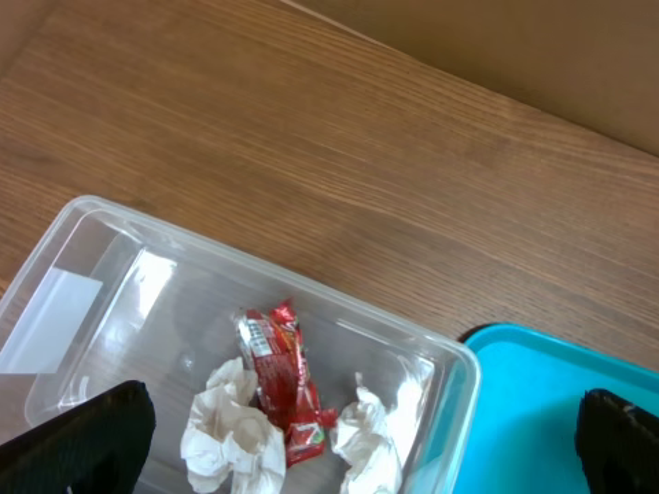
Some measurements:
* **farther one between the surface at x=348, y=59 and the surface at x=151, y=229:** the surface at x=348, y=59
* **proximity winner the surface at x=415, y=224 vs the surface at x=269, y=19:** the surface at x=415, y=224
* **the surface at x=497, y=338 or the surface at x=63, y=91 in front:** the surface at x=497, y=338
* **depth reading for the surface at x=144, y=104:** 48 centimeters
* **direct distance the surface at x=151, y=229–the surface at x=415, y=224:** 23 centimeters
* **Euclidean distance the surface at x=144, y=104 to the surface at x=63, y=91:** 9 centimeters
